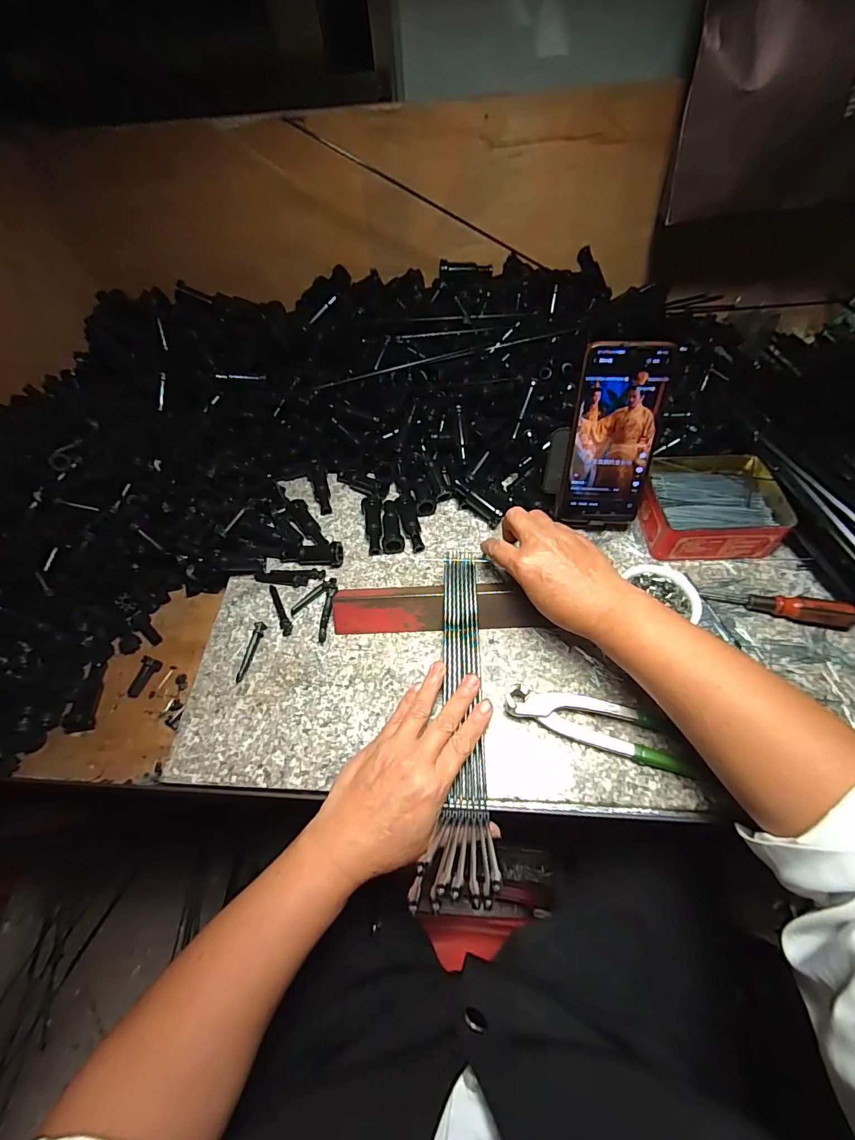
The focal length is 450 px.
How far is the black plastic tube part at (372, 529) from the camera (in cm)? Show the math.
Edges: (371, 495), (371, 555)
Physical size parallel to the image plane ≈ 6.5 cm
Size in the image = 555 - 495 = 60 px
Depth = focal length * physical size / size in the image = 450 * 6.5 / 60 = 48.8 cm
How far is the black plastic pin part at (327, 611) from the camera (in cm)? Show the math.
Edges: (325, 579), (323, 643)
Physical size parallel to the image plane ≈ 6.3 cm
Size in the image = sqrt((325 - 323)^2 + (643 - 579)^2) = 64 px
Depth = focal length * physical size / size in the image = 450 * 6.3 / 64 = 44.3 cm
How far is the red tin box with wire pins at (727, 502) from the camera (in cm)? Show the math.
Edges: (638, 521), (795, 514)
Physical size parallel to the image plane ≈ 16.1 cm
Size in the image = sqrt((795 - 638)^2 + (521 - 514)^2) = 157 px
Depth = focal length * physical size / size in the image = 450 * 16.1 / 157 = 46.1 cm
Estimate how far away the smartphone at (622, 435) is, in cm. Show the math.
Edges: (634, 342), (596, 529)
Physical size parallel to the image plane ≈ 17.9 cm
Size in the image = sqrt((634 - 596)^2 + (529 - 342)^2) = 191 px
Depth = focal length * physical size / size in the image = 450 * 17.9 / 191 = 42.2 cm
